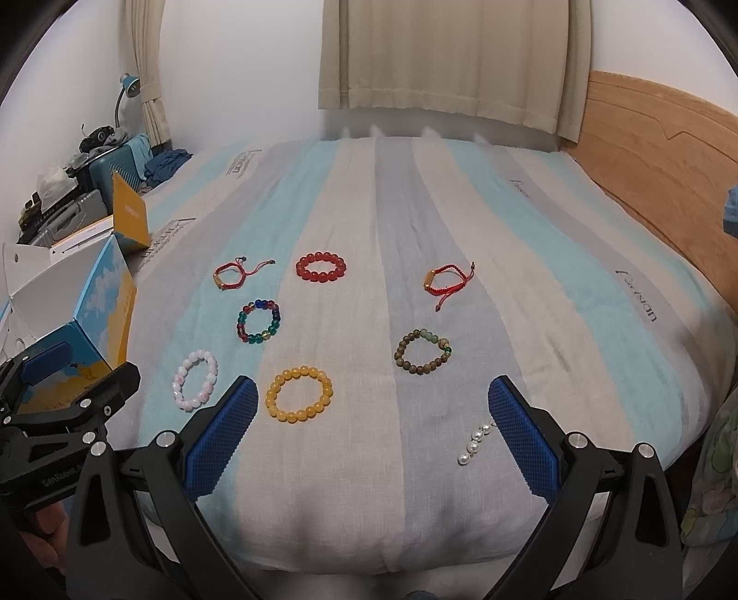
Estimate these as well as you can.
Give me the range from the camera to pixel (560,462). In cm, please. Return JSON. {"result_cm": 5.7}
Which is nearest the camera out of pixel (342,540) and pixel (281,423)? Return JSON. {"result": "pixel (342,540)"}
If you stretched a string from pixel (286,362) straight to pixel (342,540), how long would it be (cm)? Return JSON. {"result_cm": 19.5}
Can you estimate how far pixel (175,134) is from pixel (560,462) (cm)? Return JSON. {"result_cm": 168.0}
